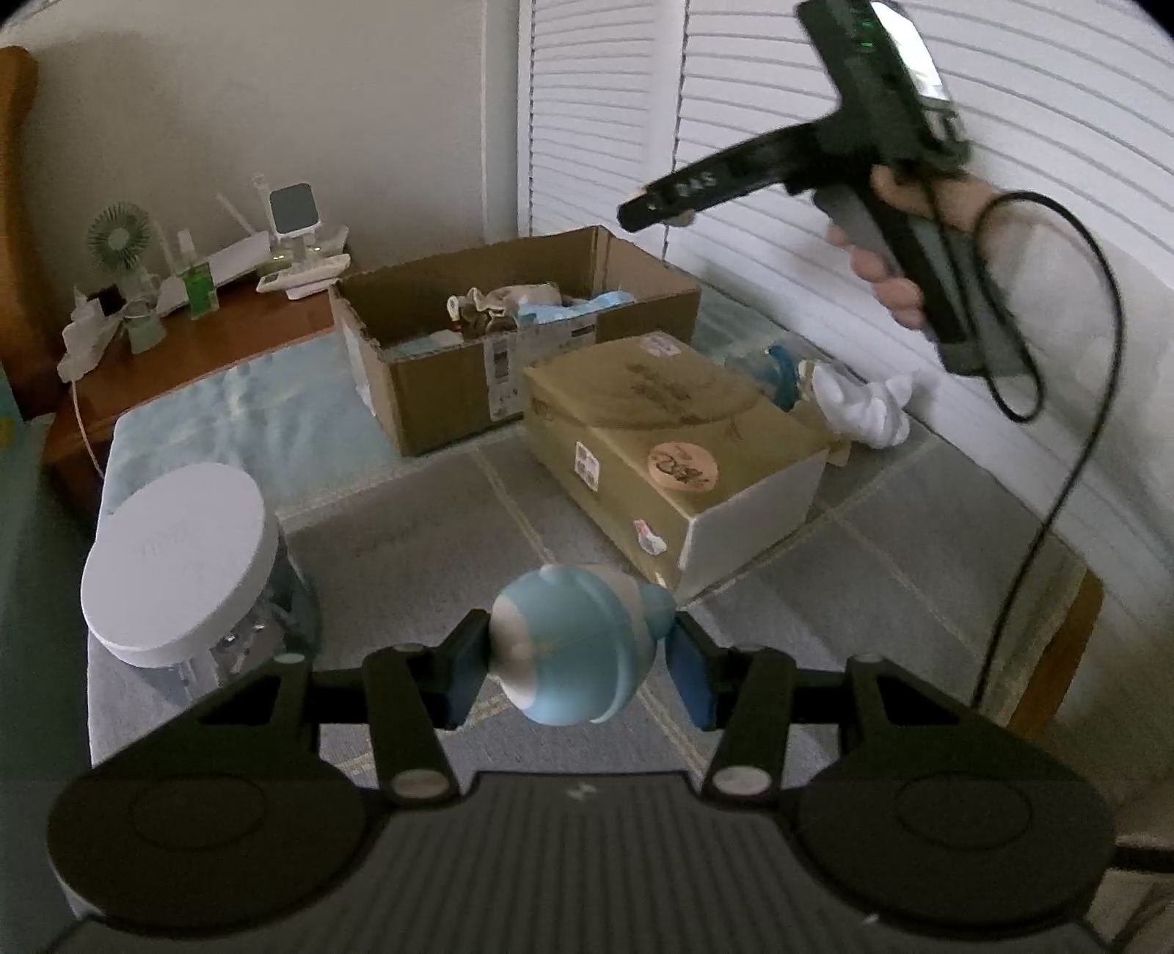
Check whether the closed tan box measures more than 56 mm from side to side. Answer: Yes.
Estimate the distance between the camera and the closed tan box. Use mm. Answer: 233 mm.
Estimate how far from the lens the white-lidded jar is. Use mm. Answer: 168 mm.
